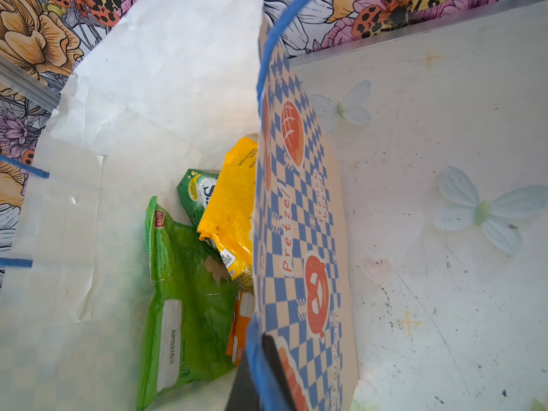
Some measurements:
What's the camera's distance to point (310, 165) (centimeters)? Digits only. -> 19.7
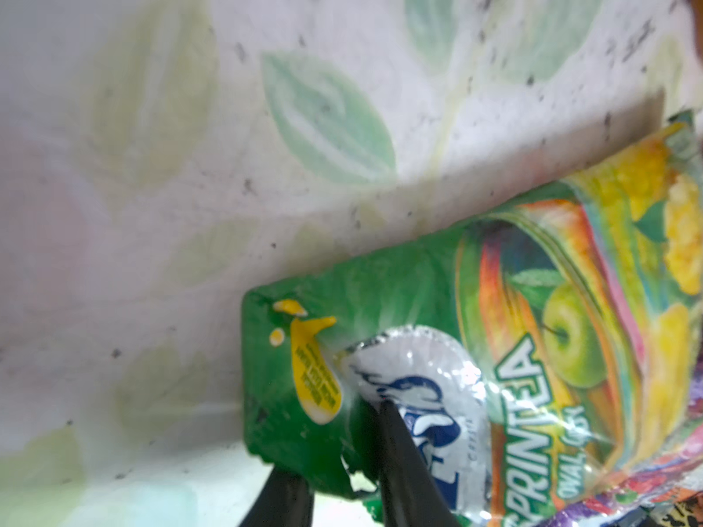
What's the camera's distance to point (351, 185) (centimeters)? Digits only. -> 7.3
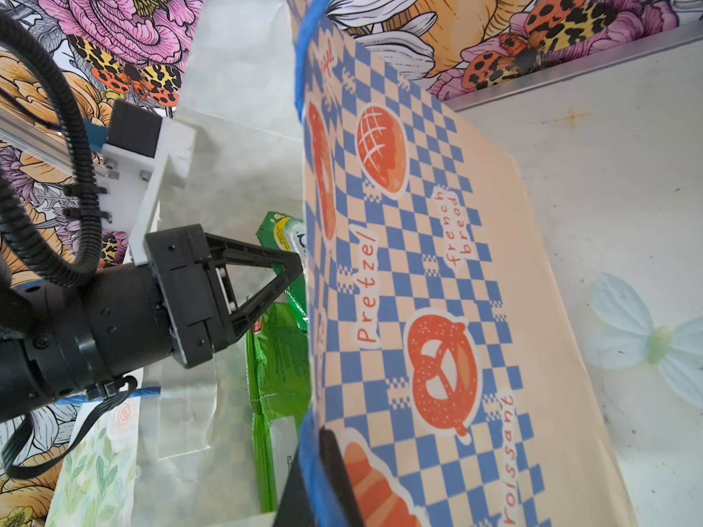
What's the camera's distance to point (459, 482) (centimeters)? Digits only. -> 12.9
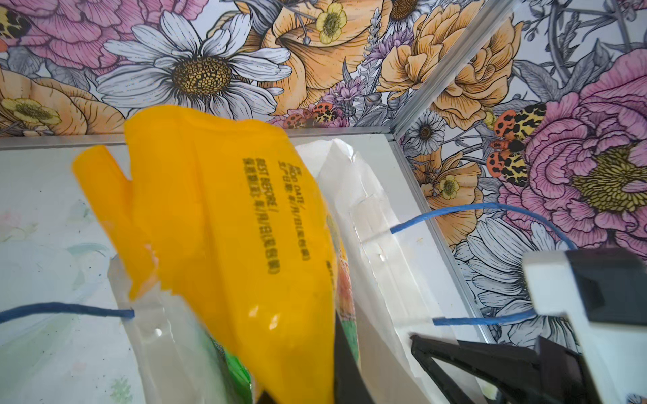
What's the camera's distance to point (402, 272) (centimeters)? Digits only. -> 20.8
